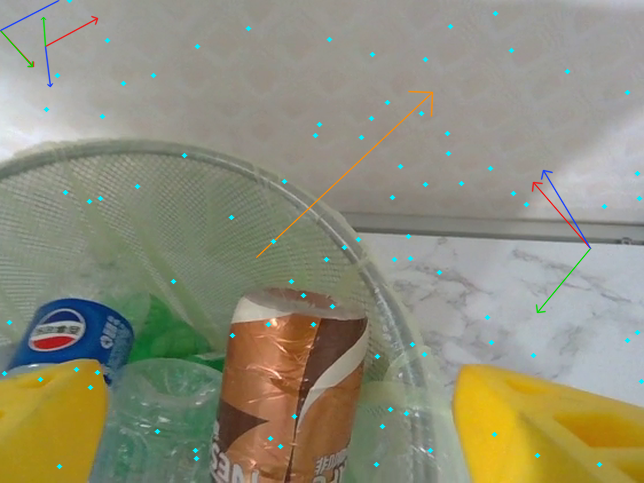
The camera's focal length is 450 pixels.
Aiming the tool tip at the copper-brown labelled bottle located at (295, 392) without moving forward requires 5 mm to the right and 59 mm down.
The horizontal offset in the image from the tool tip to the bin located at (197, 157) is 43 mm to the left.
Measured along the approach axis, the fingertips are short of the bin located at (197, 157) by 155 mm.
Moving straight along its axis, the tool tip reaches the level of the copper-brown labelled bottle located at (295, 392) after 55 mm.
